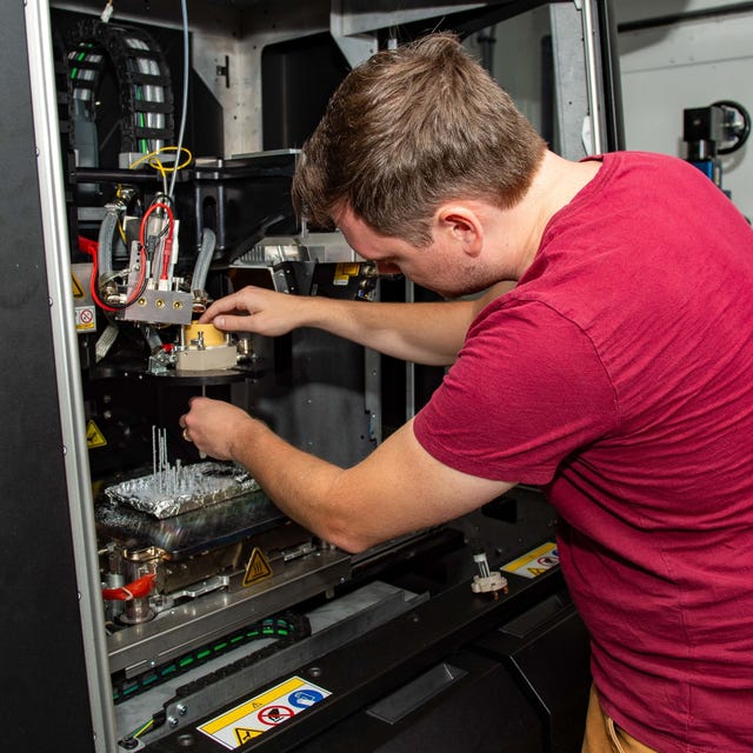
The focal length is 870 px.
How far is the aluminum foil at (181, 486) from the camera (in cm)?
178.6
